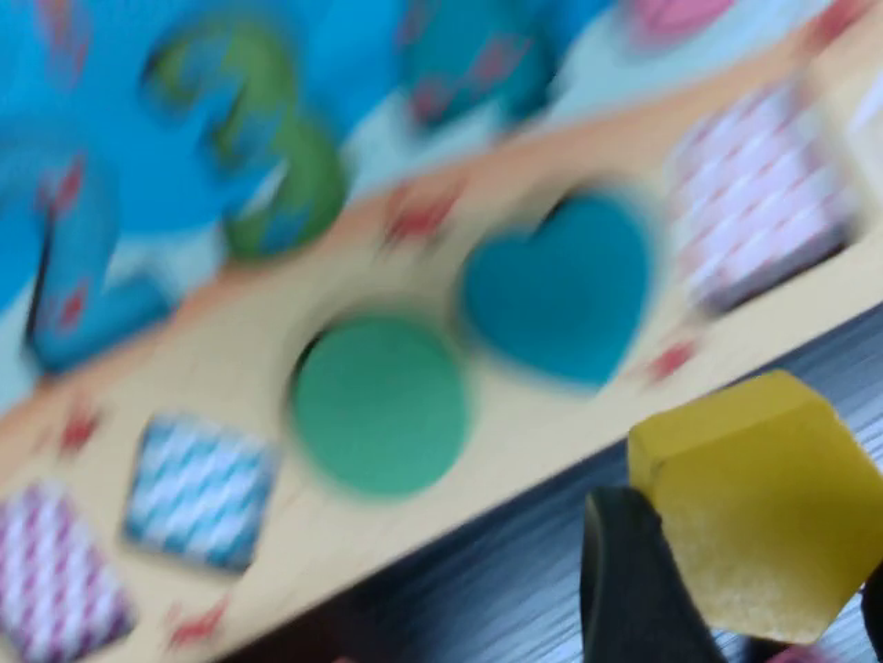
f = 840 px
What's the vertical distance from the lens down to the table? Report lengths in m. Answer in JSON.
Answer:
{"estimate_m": 0.160}
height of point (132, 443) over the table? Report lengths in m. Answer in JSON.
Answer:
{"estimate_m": 0.000}
